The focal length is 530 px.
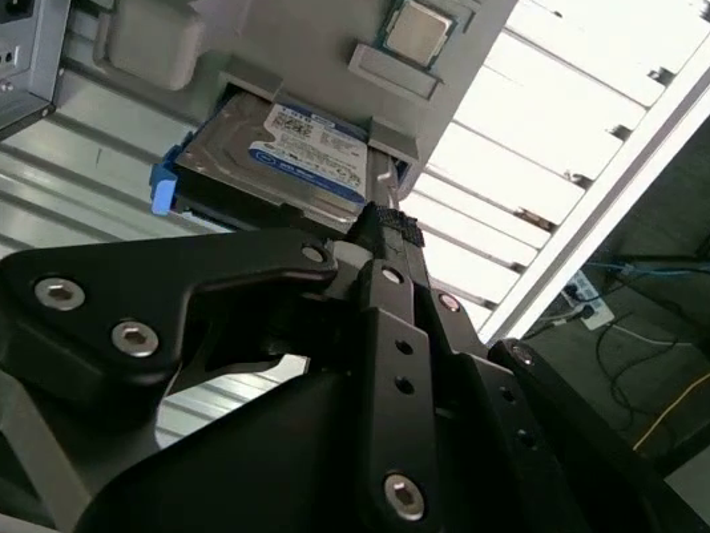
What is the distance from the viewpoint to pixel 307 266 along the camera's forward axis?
107 mm

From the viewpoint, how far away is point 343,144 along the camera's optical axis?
305 mm

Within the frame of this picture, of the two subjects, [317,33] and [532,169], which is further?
[532,169]

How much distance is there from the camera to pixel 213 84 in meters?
0.339

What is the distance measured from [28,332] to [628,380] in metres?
1.763

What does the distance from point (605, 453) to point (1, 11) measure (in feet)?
1.114

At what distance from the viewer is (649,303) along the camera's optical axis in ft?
4.578

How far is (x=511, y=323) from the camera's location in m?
0.442

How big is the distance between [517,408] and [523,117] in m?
0.299

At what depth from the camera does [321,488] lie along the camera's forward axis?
6.8 centimetres

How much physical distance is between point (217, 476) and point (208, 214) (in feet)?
0.557

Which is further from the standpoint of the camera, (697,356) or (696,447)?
(696,447)

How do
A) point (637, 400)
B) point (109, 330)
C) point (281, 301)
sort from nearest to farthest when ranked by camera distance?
point (109, 330) < point (281, 301) < point (637, 400)

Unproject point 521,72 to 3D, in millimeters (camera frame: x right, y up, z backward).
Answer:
(106, 124, -335)

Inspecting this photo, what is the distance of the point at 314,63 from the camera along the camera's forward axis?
1.073ft

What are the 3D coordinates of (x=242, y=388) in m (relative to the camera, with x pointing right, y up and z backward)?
(-0.105, -0.114, -0.493)

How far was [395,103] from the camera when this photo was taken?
33.8 centimetres

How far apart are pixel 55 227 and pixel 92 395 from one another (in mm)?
400

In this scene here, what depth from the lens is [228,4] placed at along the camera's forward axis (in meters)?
0.266

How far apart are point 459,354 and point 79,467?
0.221ft

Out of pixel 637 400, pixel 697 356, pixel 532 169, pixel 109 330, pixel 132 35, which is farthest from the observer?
pixel 637 400

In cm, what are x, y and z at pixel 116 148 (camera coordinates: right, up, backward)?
(-16.9, 8.4, -37.1)
